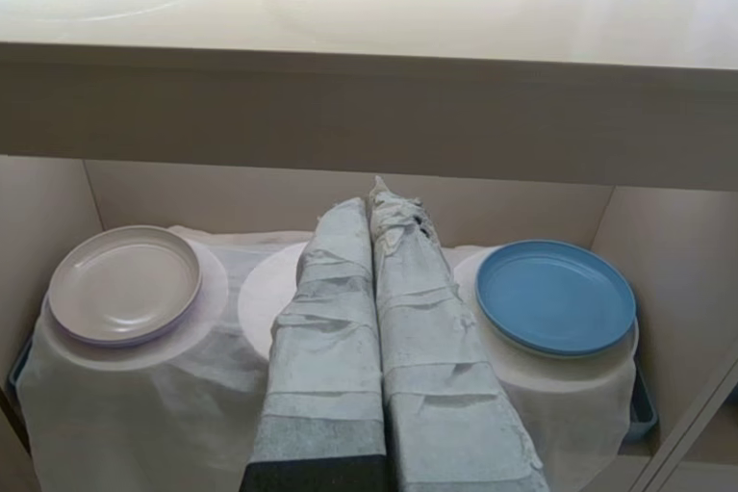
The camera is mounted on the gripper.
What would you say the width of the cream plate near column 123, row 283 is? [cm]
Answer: Close to 19.2 cm.
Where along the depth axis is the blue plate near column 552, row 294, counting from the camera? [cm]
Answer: Roughly 80.1 cm from the viewpoint.
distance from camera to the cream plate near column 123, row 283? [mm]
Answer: Approximately 814 mm.
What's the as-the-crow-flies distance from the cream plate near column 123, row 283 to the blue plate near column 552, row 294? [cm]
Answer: That's roughly 55.7 cm.
